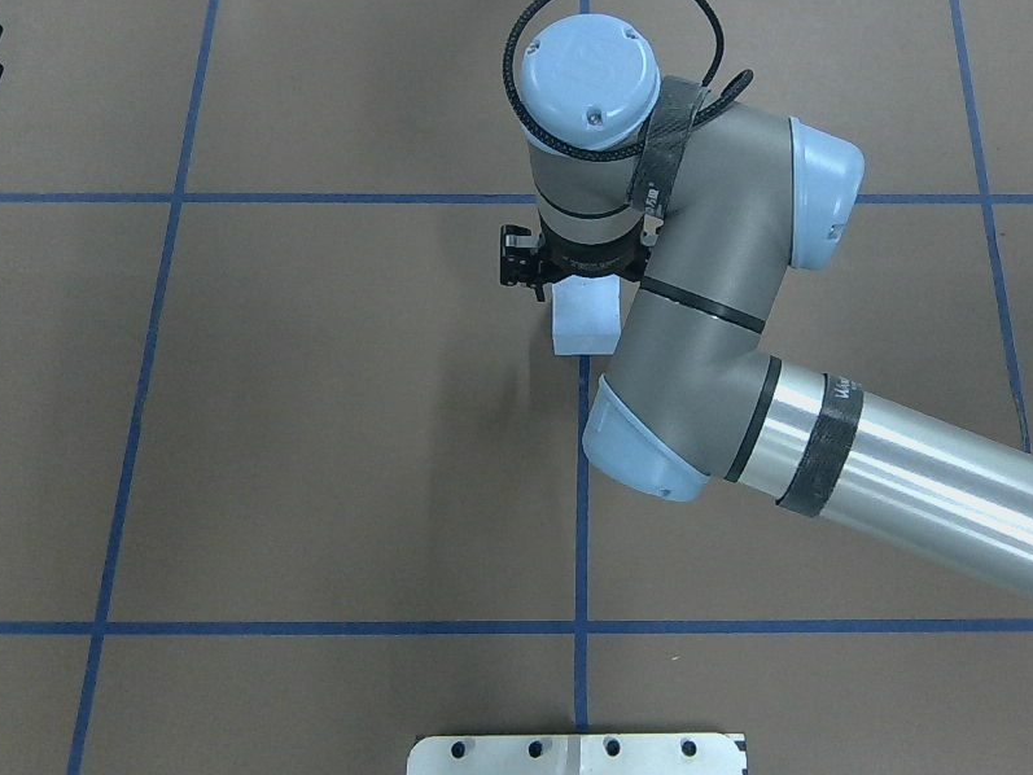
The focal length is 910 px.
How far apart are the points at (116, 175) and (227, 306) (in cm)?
18.9
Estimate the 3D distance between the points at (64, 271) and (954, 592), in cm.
86.1
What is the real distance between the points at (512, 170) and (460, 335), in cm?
18.1
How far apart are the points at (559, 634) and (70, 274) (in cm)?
57.0
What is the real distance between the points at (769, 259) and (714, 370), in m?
0.07
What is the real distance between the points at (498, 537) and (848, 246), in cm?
43.0
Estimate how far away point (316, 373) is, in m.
0.83
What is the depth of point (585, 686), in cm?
74.1
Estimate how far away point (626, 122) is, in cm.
47.8
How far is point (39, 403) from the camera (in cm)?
81.9
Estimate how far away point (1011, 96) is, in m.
0.94
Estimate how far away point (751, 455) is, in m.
0.48
